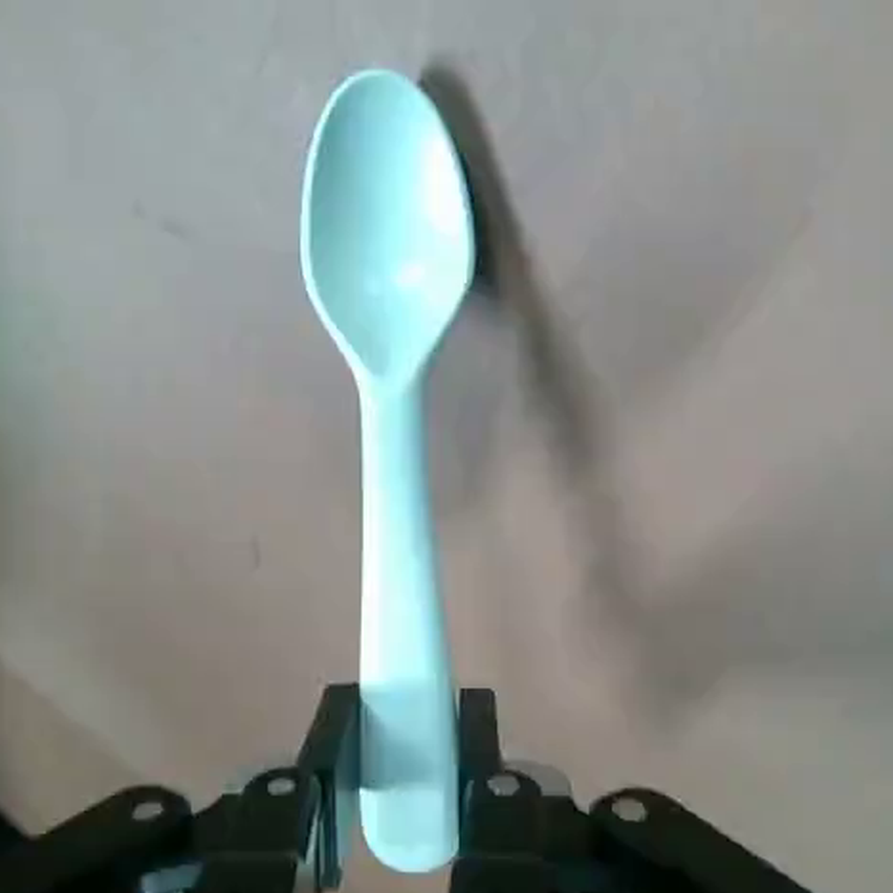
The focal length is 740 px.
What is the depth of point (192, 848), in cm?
10.1
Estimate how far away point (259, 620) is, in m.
0.255
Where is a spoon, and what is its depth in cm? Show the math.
Location: (385, 192)
Opposite edges: (387, 71), (387, 865)
Apparent span = 865 − 71 = 794 px
Actual span ≈ 14.3 cm
Distance from the camera = focal length × actual span / apparent span = 740 × 14.3 / 794 = 13.3 cm
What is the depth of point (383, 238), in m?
0.138
